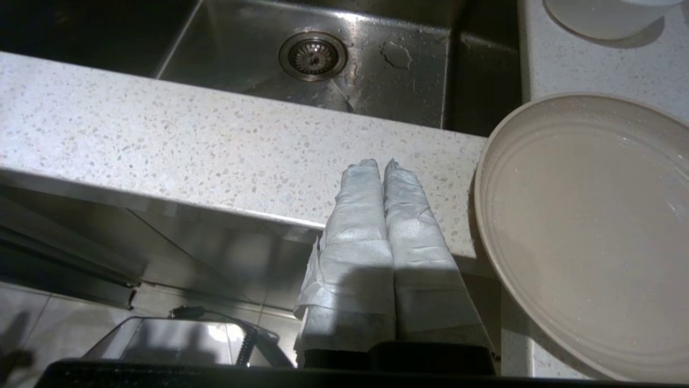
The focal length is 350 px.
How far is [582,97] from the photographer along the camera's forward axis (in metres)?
0.266

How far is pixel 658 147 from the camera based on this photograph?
26.3cm

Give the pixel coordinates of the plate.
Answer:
(587, 226)

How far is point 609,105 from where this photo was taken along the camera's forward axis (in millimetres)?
267
